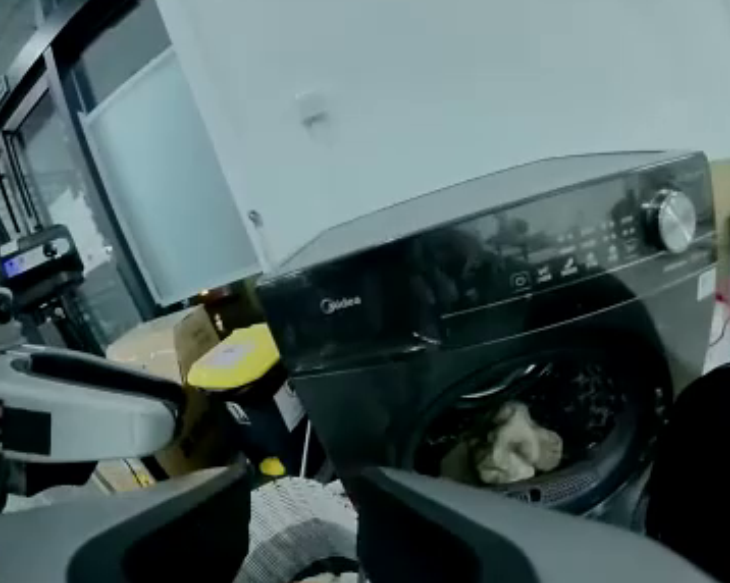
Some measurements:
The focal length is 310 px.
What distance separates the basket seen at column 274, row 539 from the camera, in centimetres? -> Approx. 55.9 centimetres.
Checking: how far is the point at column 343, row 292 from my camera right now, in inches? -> Approx. 13.2 inches.
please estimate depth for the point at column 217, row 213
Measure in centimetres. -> Approx. 139.4 centimetres.
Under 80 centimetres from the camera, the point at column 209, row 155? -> No.
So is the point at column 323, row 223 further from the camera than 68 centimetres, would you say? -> Yes.
